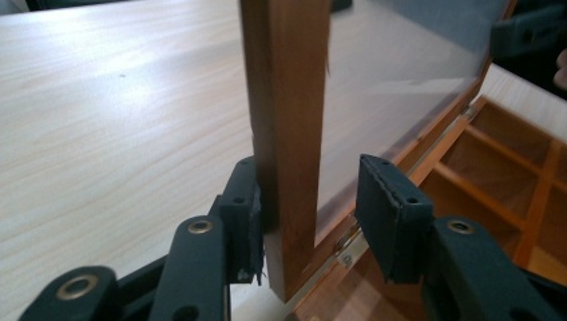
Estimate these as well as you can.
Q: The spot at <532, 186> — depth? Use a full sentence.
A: The camera sees the spot at <532, 186> at a depth of 19.4 cm.
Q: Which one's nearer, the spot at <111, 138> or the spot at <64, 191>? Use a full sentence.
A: Measured from the camera, the closer of the spot at <111, 138> and the spot at <64, 191> is the spot at <64, 191>.
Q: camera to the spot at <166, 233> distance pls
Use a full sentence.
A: Along the camera's viewing axis, the spot at <166, 233> is 17.2 cm out.
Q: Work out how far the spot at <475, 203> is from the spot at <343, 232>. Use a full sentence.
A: The spot at <475, 203> and the spot at <343, 232> are 10.3 cm apart.
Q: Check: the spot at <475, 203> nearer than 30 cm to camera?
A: Yes.
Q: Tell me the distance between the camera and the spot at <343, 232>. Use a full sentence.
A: The scene depth at the spot at <343, 232> is 11.9 cm.
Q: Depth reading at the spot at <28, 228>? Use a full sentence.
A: The spot at <28, 228> has a depth from the camera of 15.8 cm.
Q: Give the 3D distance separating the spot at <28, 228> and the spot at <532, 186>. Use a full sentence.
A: As the crow flies, the spot at <28, 228> to the spot at <532, 186> is 31.0 cm.
